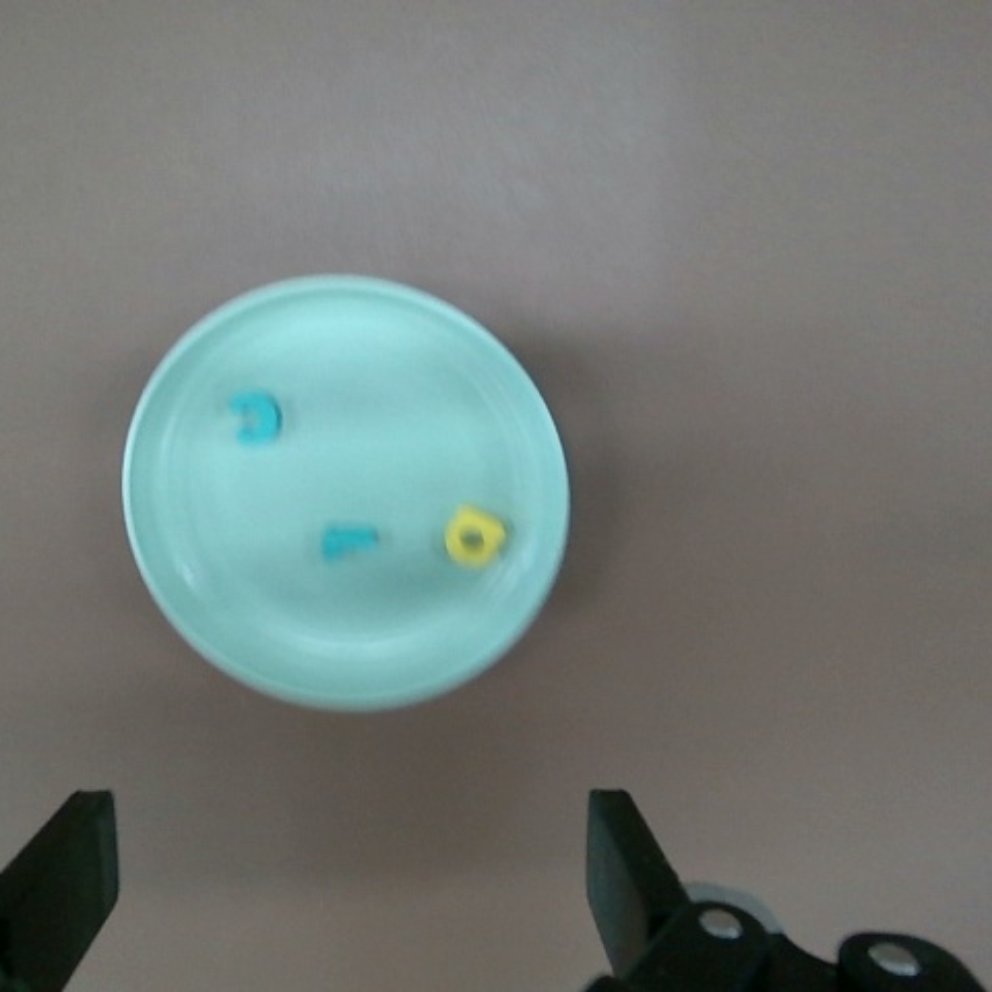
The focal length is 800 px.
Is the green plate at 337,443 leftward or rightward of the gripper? Left
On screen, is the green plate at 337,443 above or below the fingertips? Above
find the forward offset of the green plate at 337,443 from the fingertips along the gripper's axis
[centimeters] 21.0 cm
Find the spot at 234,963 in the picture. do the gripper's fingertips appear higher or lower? Higher
